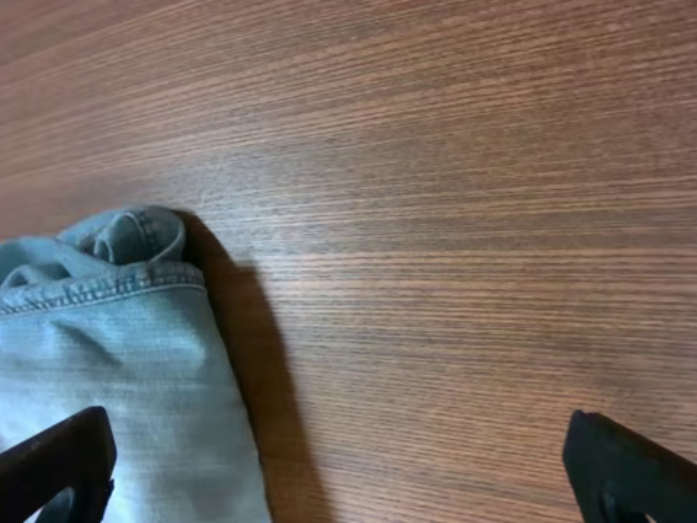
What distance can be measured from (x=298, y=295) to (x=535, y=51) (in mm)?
141

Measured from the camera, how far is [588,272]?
0.564 ft

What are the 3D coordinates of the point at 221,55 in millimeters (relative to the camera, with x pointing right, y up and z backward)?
(-63, 102, -233)

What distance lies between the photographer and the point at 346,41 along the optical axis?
20.6 cm

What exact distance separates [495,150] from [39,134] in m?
0.276

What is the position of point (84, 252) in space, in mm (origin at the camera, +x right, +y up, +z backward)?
(-128, 5, -228)

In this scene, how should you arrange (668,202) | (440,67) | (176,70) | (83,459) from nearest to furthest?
(83,459), (668,202), (440,67), (176,70)

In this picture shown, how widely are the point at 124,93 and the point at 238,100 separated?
0.259 feet

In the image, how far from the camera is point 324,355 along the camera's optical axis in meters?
0.218

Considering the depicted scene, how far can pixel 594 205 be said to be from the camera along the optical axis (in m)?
0.170

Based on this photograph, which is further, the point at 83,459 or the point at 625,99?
the point at 625,99

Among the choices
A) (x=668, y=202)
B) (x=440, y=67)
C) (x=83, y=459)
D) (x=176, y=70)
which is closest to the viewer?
(x=83, y=459)

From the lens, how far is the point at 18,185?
0.304 meters

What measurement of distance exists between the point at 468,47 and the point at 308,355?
0.490ft

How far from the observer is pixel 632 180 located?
165mm

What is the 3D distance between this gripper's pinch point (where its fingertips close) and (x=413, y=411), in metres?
0.115

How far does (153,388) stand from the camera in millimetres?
214

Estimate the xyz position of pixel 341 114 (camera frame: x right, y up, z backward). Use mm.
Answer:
(-3, 65, -209)

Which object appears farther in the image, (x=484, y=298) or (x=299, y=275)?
(x=299, y=275)

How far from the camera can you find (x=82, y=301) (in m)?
0.211

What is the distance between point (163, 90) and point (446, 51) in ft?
0.496

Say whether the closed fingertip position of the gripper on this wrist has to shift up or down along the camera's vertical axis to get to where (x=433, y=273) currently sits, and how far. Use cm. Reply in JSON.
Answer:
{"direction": "up", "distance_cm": 2.9}

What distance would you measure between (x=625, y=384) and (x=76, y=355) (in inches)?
9.16

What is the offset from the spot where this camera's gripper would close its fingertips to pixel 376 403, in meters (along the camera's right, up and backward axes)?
(0.012, -0.028, -0.114)

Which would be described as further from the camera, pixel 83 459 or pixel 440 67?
pixel 440 67

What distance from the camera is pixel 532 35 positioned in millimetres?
176

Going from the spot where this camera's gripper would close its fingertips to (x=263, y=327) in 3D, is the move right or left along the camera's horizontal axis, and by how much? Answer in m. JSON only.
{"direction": "left", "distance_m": 0.042}
